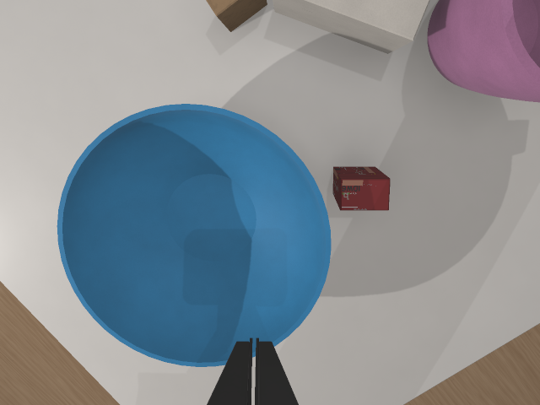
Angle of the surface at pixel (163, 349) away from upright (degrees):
8
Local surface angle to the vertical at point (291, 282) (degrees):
37
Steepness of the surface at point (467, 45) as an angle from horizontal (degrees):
87
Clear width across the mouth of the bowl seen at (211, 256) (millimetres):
172
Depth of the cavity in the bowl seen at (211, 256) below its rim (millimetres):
64
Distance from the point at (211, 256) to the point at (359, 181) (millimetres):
140
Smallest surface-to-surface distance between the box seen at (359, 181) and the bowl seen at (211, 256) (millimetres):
11
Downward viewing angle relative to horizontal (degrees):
76
